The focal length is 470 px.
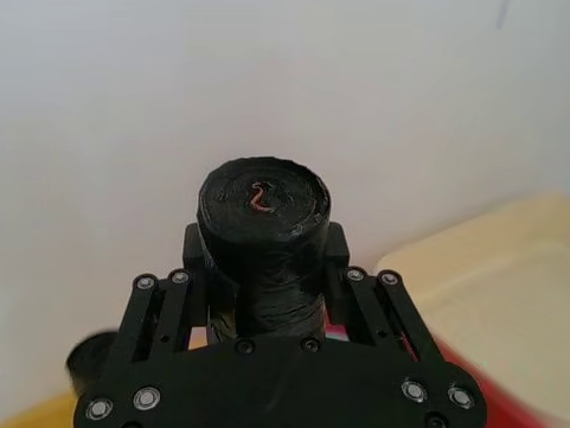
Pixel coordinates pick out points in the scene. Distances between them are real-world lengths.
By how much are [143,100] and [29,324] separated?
22.9cm

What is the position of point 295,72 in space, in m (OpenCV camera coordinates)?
(0.010, -0.131, 0.427)

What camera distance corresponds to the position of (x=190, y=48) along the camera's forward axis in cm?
36.5

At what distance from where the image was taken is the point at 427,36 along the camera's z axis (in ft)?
1.604

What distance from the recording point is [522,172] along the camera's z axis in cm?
68.8

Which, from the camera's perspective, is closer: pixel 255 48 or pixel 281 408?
pixel 281 408

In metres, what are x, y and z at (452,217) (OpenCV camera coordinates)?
(0.223, 0.004, 0.638)

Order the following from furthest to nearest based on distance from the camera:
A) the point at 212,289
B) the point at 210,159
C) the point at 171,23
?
the point at 210,159 → the point at 171,23 → the point at 212,289

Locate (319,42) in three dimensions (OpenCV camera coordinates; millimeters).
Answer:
(31, -159, 426)

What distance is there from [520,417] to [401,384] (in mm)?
297

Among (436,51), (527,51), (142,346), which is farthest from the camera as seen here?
(527,51)

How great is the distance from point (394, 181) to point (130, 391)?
0.484 m

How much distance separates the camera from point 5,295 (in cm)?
38.7

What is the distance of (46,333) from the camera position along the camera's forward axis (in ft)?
1.381

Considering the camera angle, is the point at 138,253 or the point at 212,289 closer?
the point at 212,289

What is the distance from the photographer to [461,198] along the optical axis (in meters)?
0.635

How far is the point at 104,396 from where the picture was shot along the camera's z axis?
0.108m

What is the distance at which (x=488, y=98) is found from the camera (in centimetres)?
58.4

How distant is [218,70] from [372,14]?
16.6 cm

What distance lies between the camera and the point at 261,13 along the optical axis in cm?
38.5

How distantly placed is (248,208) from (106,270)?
30.3cm
